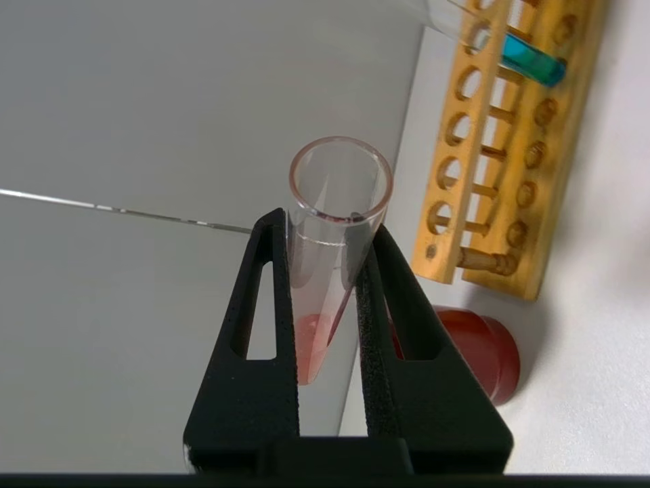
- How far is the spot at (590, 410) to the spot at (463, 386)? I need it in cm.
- 26.4 centimeters
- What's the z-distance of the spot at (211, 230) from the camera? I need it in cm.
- 45.0 centimeters
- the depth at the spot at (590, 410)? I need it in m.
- 0.288 meters
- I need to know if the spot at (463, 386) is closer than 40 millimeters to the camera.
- no
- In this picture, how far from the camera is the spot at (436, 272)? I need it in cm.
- 29.8 centimeters
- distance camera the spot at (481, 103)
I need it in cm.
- 28.4 centimeters
